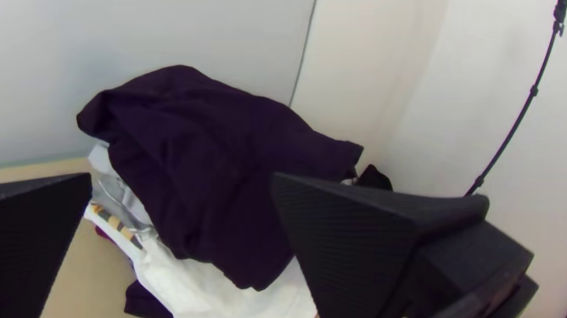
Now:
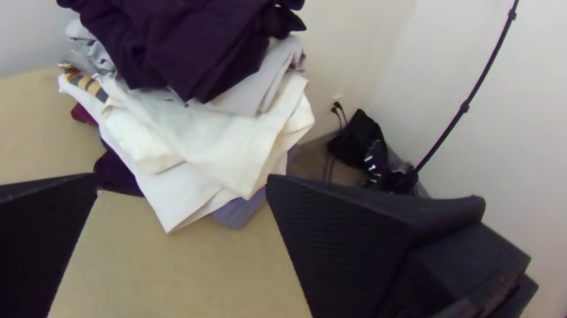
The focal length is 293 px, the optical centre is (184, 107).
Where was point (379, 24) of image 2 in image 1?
[397, 83]
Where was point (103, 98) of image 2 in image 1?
[139, 247]
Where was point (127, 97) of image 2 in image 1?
[170, 260]
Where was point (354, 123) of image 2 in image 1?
[365, 177]
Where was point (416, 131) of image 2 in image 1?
[428, 184]
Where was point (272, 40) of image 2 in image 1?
hidden
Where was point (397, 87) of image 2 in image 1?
[410, 142]
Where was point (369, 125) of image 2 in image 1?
[380, 179]
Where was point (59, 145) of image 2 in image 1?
[86, 264]
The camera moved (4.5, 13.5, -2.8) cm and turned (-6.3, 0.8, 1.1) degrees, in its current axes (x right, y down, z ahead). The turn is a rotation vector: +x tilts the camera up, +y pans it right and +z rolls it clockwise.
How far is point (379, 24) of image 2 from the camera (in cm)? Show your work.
Match in image 1: (397, 83)
Lens distortion: too large to triangulate
Estimated depth ≈ 104.5 cm
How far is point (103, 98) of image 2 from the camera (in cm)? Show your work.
Match in image 1: (139, 247)
Lens distortion: too large to triangulate
Estimated depth ≈ 34.8 cm
